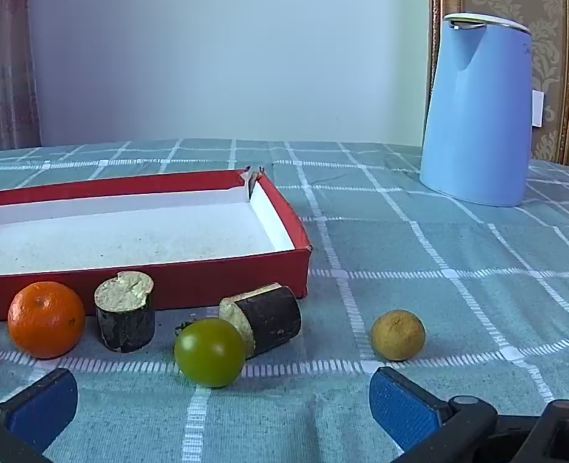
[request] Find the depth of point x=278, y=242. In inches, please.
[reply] About 14.4 inches.
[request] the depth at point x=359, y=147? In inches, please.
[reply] About 30.1 inches.
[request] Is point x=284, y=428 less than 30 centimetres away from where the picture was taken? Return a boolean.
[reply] True
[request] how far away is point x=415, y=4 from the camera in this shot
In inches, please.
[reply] About 41.6 inches.
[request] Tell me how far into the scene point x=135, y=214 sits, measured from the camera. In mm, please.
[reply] About 422 millimetres.
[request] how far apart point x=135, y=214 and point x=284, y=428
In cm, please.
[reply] About 29.7 centimetres.
